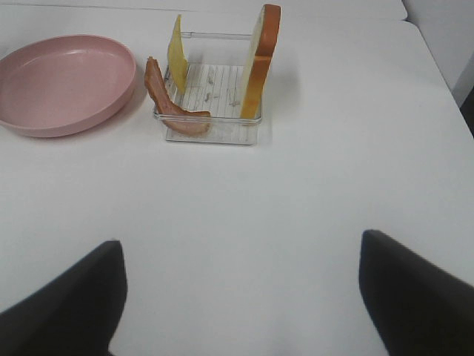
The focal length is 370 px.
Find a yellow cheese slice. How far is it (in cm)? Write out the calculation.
Position in the image: (176, 61)
Endpoints: (173, 28), (181, 93)
Span in pixels = sqrt((181 - 173)^2 + (93 - 28)^2) = 65 px
Physical span: about 8.8 cm
Depth = focal length * physical span / span in pixels = 370 * 8.8 / 65 = 50.1 cm
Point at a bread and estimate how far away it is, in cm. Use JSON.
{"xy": [267, 26], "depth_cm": 42.5}
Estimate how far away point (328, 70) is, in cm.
58.5
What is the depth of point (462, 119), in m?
0.52
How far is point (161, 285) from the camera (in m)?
0.36
